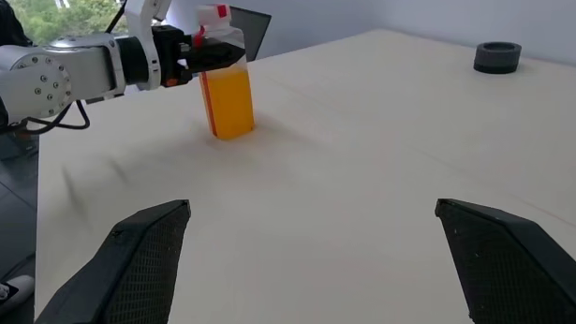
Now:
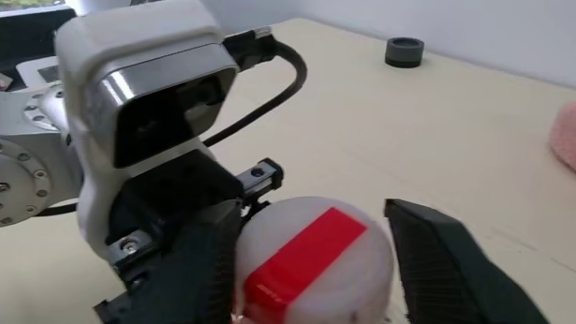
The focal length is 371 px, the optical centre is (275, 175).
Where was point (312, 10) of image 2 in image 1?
[395, 22]
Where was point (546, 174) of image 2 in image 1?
out of view
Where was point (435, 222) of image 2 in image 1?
on the gripper
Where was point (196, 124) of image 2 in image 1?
moved
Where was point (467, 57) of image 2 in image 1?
[574, 61]
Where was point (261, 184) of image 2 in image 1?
moved
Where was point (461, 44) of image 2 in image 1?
[566, 47]
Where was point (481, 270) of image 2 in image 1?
on the gripper
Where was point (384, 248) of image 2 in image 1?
moved
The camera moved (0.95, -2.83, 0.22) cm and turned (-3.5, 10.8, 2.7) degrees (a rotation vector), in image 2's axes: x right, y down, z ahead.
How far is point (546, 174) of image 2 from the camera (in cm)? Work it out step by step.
Match in image 1: out of view, so can't triangulate
Depth by eye ≈ 34.7 cm
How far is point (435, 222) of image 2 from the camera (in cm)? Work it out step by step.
Match in image 1: it moves with the camera, so can't triangulate
Depth by eye ≈ 8.0 cm
